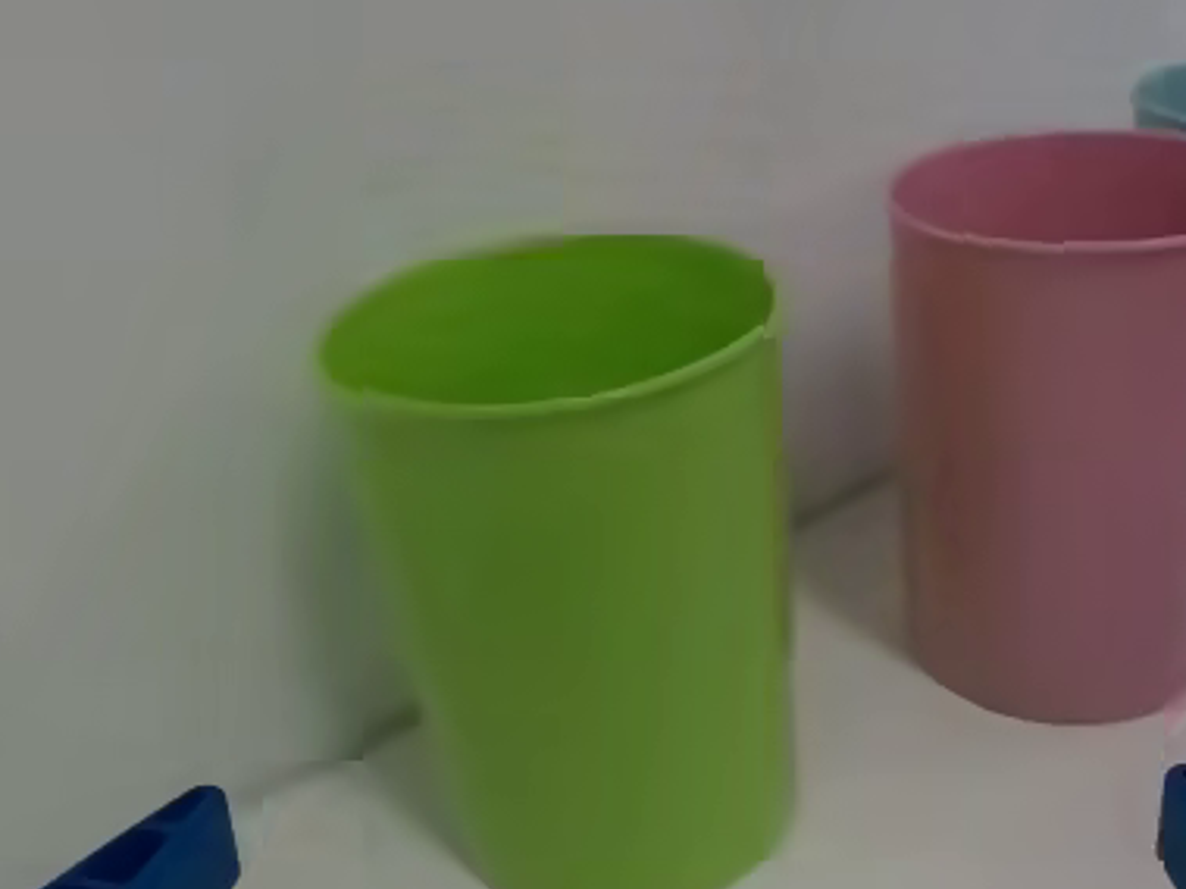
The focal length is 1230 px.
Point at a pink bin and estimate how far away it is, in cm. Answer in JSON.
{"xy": [1081, 374], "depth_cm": 46.2}
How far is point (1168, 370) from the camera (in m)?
0.46
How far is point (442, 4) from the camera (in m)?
0.47
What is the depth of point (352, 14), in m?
0.46
